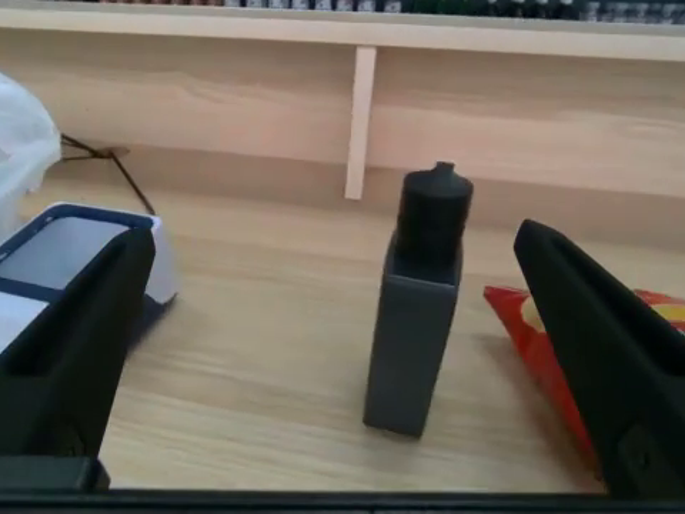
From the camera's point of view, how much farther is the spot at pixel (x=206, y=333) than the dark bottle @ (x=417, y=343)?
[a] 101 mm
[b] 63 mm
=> a
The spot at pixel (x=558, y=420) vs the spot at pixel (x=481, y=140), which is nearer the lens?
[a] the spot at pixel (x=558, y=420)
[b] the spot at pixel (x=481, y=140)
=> a
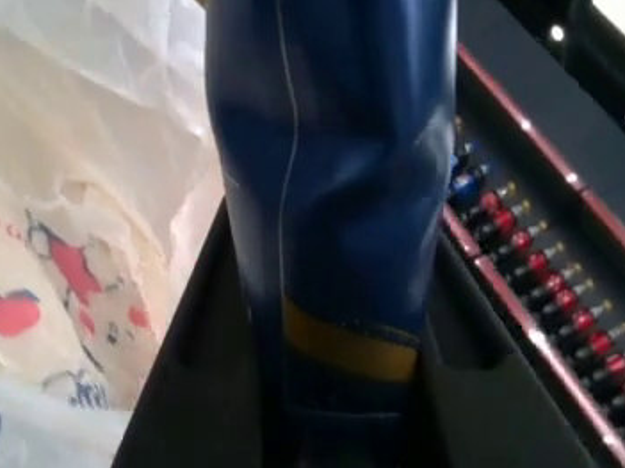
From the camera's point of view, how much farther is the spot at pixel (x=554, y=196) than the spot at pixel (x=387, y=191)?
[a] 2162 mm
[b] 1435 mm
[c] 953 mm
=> a
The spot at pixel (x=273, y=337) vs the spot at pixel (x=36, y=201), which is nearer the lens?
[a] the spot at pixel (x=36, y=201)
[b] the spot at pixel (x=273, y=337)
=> b
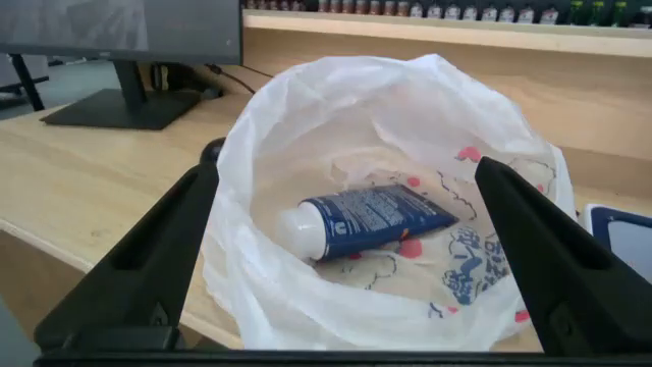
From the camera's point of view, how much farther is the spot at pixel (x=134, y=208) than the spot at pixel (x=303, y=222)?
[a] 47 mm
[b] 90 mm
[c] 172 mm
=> b
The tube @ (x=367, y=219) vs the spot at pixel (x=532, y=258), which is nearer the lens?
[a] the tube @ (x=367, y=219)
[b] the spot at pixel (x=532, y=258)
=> b
